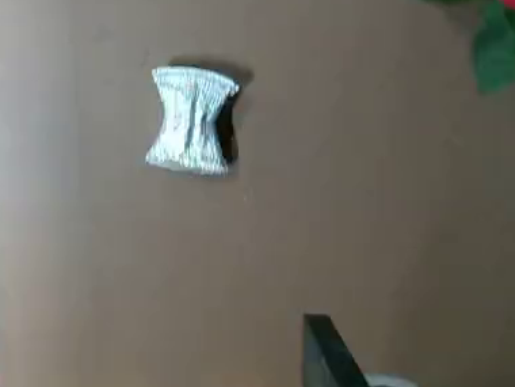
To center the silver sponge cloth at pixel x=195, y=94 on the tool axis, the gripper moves 0.023 m right and 0.052 m up.
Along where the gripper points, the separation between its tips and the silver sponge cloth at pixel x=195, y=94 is 0.428 m.
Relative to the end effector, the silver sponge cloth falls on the right.
